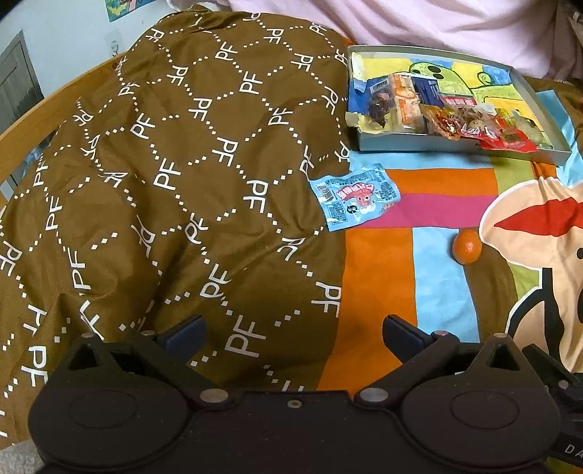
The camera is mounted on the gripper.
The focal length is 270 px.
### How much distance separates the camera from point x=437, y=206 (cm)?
27.6 cm

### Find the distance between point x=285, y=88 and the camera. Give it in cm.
29.1 cm

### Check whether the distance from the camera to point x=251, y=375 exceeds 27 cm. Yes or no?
No

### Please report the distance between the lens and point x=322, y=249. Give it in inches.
10.1 in

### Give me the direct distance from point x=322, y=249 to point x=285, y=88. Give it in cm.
20.5 cm

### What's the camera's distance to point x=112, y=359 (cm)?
6.6 cm

